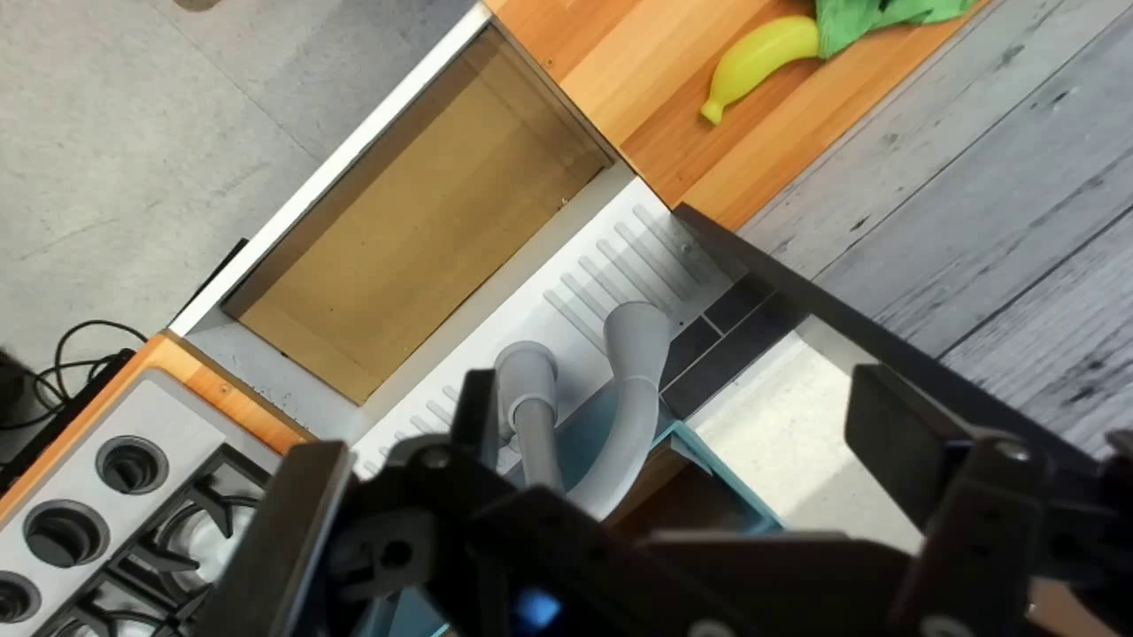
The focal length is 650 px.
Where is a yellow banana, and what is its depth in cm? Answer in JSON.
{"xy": [757, 61], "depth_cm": 42.4}
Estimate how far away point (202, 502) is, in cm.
48.2
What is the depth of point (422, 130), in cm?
52.6
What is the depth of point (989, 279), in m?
0.291
